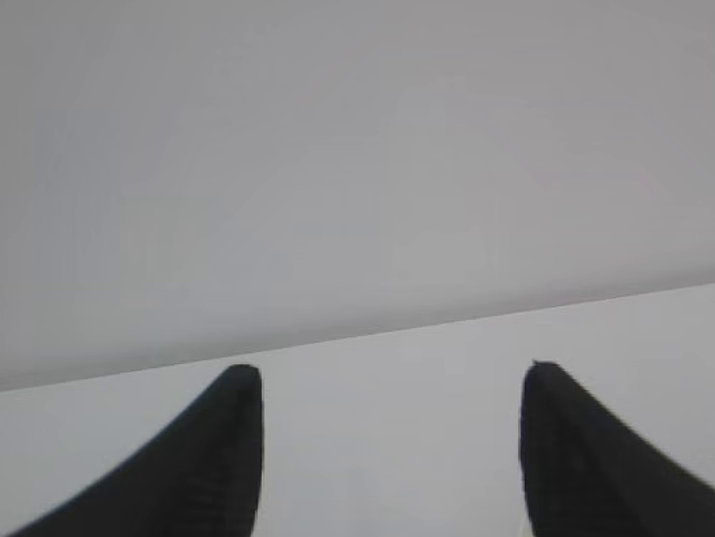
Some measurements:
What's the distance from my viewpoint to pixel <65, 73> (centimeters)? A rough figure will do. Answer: 42
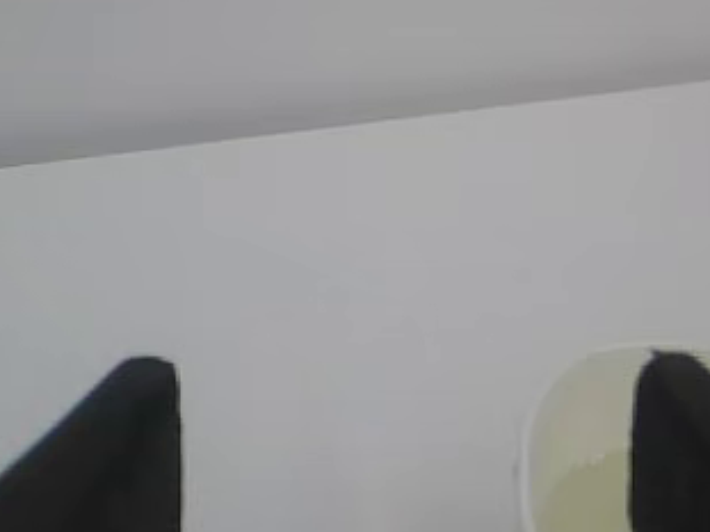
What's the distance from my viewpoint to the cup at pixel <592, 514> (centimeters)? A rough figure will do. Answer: 24
